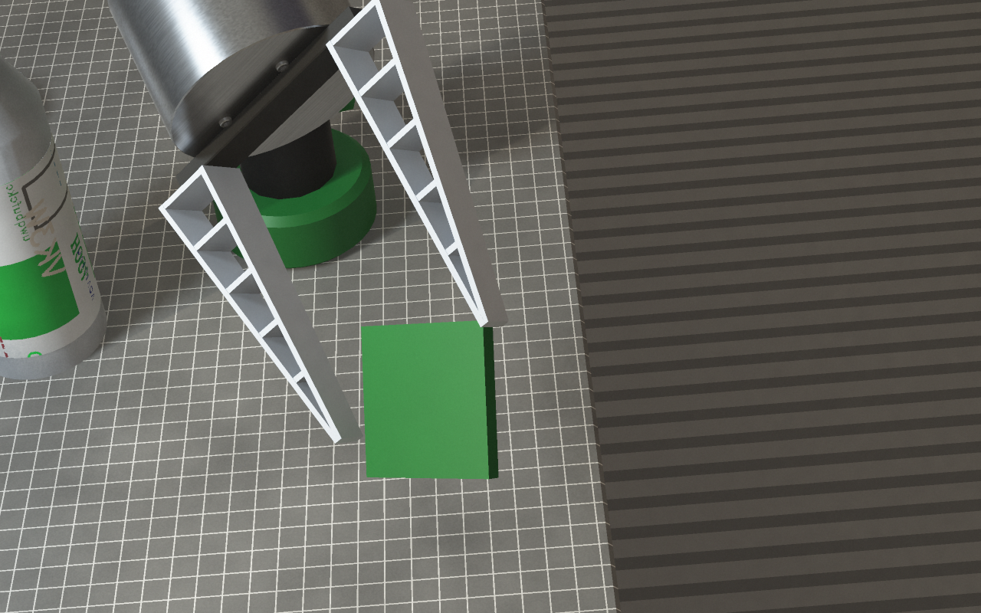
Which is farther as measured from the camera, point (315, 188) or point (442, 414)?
point (315, 188)

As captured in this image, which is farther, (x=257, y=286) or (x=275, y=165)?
(x=275, y=165)

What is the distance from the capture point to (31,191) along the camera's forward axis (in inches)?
31.01

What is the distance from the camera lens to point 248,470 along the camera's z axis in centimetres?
80.1

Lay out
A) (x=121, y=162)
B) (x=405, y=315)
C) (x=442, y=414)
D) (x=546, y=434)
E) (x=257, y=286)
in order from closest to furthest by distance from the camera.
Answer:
(x=442, y=414)
(x=257, y=286)
(x=546, y=434)
(x=405, y=315)
(x=121, y=162)

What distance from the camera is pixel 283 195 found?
0.884 meters

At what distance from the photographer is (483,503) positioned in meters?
0.777

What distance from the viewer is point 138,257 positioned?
0.914 meters

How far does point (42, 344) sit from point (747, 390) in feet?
3.891

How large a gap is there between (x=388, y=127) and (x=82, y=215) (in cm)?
37.1

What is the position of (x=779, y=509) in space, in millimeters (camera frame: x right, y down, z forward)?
(295, 207, 1792)

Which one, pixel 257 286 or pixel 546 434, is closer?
pixel 257 286

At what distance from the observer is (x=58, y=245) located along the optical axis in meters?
0.815

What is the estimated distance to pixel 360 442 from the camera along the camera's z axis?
2.653 ft

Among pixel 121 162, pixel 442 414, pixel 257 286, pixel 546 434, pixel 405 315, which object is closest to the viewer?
pixel 442 414

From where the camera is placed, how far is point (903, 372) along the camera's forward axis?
1.919 meters

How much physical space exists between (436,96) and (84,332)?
308 mm

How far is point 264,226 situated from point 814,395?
131.5cm

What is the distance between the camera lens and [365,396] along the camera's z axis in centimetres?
62.5

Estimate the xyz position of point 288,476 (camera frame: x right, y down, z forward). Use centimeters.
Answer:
(-9.1, 7.7, 79.6)

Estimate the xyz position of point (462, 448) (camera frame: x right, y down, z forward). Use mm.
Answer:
(-10, 49, 600)

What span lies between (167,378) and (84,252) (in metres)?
0.072

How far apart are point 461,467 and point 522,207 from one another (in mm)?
340
